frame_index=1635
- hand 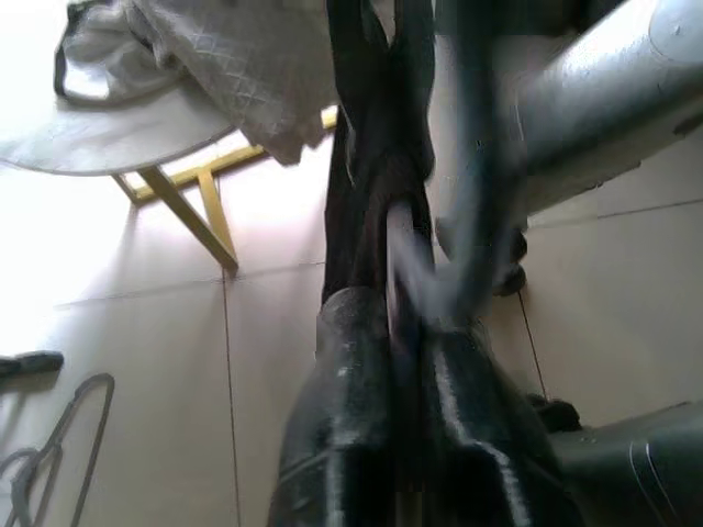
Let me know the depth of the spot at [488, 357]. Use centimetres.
6.9 cm

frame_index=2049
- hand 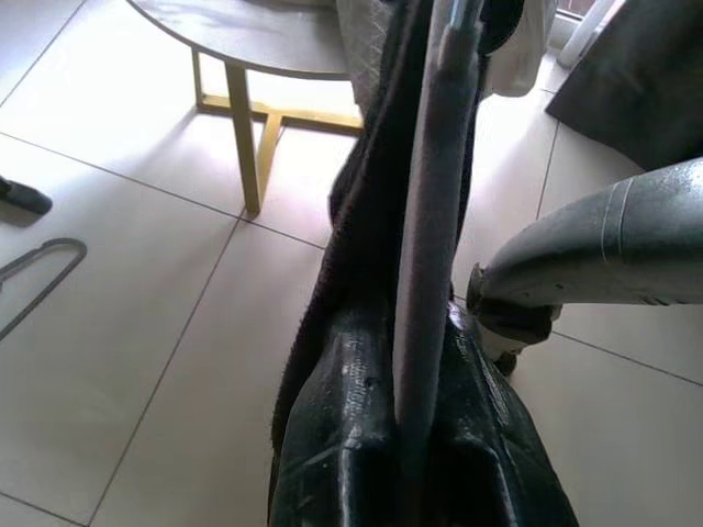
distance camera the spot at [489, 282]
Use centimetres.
49.7 cm

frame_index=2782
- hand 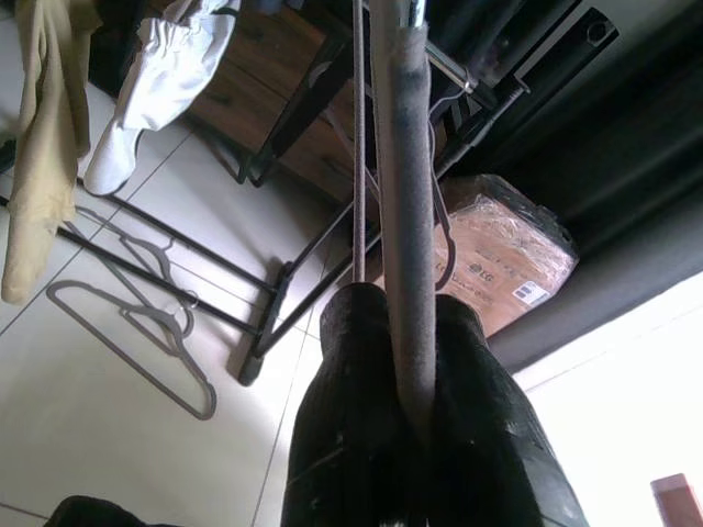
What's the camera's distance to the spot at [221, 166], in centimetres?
129.5 cm

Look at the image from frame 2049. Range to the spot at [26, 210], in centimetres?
81.2 cm

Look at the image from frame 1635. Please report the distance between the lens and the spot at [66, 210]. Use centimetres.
94.5 cm

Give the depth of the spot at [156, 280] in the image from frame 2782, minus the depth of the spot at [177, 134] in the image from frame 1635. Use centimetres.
49.4 cm

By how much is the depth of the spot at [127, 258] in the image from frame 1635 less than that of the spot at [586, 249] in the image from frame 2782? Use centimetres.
25.7 cm

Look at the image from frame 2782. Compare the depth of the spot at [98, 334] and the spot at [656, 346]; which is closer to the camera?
the spot at [98, 334]

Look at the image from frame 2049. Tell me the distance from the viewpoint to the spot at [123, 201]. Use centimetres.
84.3 cm

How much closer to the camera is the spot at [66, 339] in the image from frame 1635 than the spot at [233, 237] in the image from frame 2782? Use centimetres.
29.6 cm

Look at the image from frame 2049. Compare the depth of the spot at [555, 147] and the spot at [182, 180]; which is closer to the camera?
the spot at [182, 180]

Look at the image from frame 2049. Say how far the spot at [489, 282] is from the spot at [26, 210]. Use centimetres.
82.3 cm

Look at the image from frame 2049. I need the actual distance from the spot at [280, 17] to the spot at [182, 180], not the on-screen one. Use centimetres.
49.4 cm

